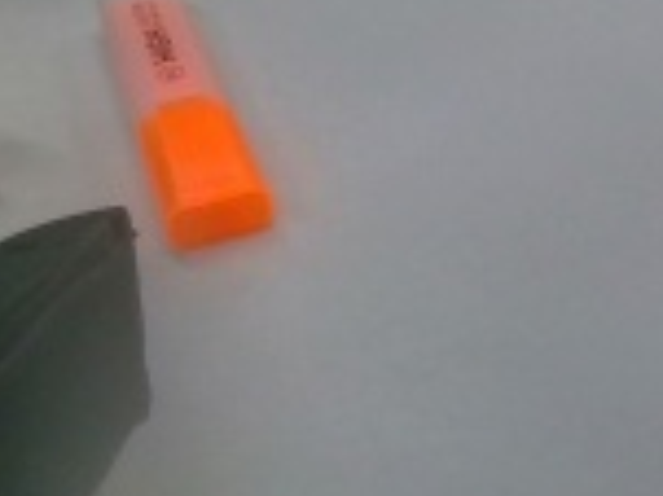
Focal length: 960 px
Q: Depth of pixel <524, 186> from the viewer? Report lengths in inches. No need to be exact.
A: It's 9 inches away.
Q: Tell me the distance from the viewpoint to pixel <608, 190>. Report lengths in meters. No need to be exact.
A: 0.22 meters from the camera.
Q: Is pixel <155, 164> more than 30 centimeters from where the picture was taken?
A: no
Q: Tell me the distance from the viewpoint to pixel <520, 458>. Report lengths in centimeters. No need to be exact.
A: That's 17 centimeters.
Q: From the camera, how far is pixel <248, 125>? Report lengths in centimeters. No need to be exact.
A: Maybe 26 centimeters.
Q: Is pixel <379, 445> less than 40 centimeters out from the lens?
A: yes
